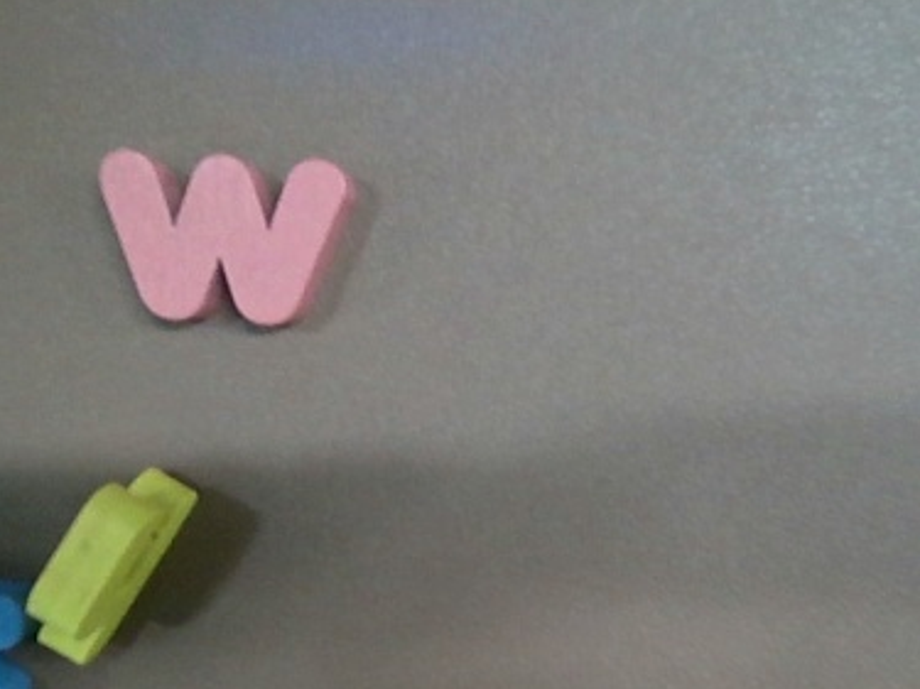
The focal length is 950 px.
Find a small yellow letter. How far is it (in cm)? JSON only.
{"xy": [111, 562], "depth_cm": 13.2}
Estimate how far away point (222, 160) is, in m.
0.137
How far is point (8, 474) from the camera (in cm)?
15.2
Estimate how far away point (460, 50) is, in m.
0.142
